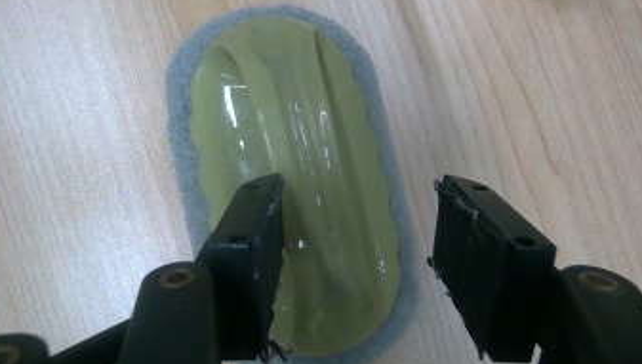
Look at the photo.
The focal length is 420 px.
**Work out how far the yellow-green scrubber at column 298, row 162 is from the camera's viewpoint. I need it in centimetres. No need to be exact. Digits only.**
13

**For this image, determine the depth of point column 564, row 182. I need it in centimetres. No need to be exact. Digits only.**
19

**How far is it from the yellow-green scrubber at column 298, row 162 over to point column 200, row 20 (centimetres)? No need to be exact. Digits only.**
8

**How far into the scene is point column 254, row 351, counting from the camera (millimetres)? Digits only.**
77

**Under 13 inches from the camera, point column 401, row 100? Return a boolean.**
True

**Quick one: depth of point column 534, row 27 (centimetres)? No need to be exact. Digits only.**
20

